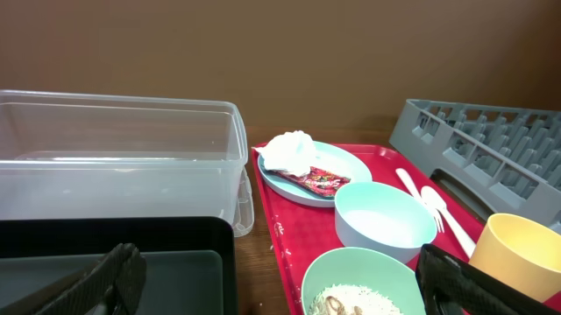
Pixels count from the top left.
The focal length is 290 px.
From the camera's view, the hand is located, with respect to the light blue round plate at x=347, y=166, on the left.
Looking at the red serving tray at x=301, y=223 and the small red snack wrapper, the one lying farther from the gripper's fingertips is the small red snack wrapper.
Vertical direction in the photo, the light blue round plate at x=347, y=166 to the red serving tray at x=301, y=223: down.
